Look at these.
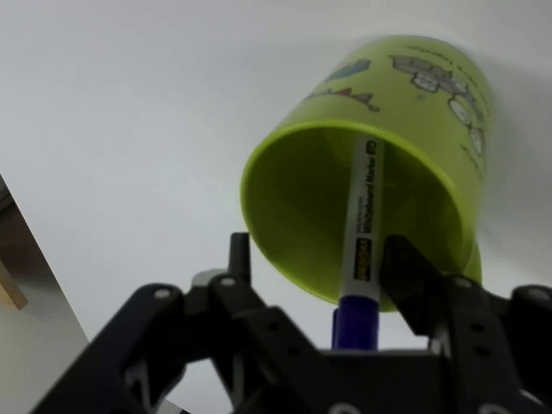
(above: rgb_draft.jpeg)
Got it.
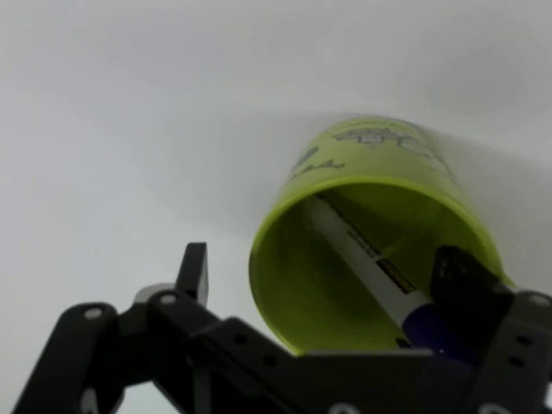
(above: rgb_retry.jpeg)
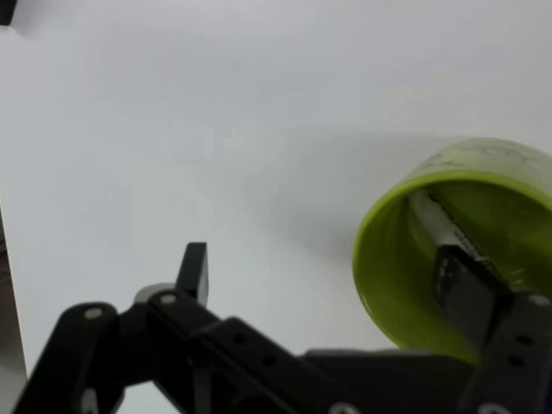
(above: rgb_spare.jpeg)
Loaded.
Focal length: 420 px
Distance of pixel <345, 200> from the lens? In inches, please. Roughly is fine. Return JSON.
{"value_in": 11}
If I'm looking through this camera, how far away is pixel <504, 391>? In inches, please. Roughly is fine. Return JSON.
{"value_in": 3}
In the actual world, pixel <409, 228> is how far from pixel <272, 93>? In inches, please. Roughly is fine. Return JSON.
{"value_in": 5}
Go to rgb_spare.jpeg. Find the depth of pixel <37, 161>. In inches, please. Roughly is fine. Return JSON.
{"value_in": 17}
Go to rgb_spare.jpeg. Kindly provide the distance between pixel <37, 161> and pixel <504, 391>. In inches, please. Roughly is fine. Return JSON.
{"value_in": 19}
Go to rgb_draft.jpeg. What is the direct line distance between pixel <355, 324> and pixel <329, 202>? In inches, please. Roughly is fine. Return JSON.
{"value_in": 3}
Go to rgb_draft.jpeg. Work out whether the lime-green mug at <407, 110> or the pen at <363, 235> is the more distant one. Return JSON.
{"value": "pen"}
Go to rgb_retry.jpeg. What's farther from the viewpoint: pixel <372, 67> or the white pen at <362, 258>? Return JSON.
{"value": "pixel <372, 67>"}
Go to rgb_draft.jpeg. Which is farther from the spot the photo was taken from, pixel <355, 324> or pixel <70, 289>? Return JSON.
{"value": "pixel <70, 289>"}
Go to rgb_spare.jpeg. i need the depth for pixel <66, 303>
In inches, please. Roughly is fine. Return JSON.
{"value_in": 19}
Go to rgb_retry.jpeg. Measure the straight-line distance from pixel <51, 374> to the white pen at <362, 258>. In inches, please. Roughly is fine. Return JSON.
{"value_in": 5}
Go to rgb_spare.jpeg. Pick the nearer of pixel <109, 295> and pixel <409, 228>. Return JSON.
{"value": "pixel <409, 228>"}
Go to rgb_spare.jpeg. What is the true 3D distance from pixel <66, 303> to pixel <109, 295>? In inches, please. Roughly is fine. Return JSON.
{"value_in": 4}
